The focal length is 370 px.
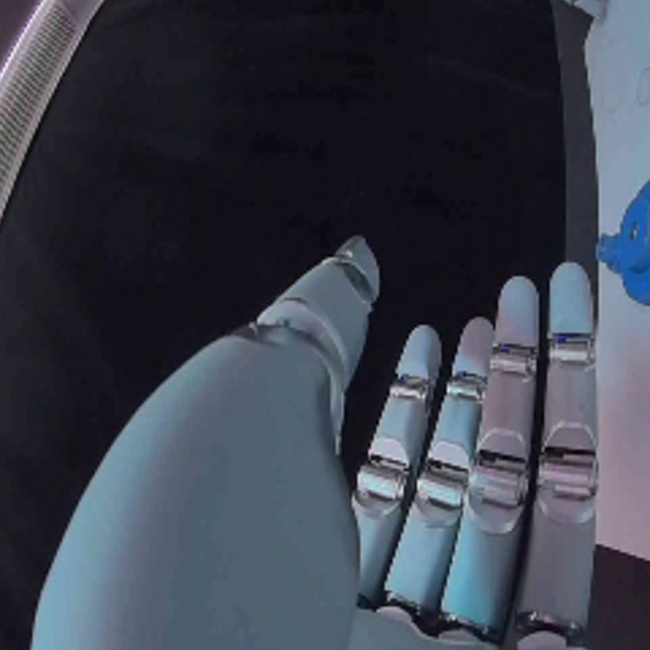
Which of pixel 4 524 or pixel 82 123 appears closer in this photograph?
pixel 4 524

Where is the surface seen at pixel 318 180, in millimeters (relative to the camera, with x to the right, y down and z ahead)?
(-13, -243, 751)

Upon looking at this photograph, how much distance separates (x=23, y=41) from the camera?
41.56 inches

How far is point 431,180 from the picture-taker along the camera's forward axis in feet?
2.277

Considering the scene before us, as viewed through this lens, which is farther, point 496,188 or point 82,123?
point 82,123

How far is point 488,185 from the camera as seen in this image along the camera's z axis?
667 millimetres

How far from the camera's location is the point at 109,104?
103.3 cm

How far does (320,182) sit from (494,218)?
0.347m

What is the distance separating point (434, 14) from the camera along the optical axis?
2.680ft

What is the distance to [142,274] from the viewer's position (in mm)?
810

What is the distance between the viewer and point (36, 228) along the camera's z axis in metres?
0.983

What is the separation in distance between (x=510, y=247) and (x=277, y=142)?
20.59 inches

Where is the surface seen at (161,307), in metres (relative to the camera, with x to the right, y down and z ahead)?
(-0.366, -0.039, 0.774)

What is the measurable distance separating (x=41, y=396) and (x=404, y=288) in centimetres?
95.5

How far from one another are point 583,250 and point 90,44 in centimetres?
176.9

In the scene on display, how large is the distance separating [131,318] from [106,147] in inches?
20.27

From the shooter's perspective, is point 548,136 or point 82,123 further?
point 82,123

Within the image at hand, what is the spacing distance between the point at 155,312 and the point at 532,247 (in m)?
0.782

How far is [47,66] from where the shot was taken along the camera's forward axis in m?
1.146

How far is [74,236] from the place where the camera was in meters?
0.913

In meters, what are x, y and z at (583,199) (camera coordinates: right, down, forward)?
(0.220, -0.093, 0.267)
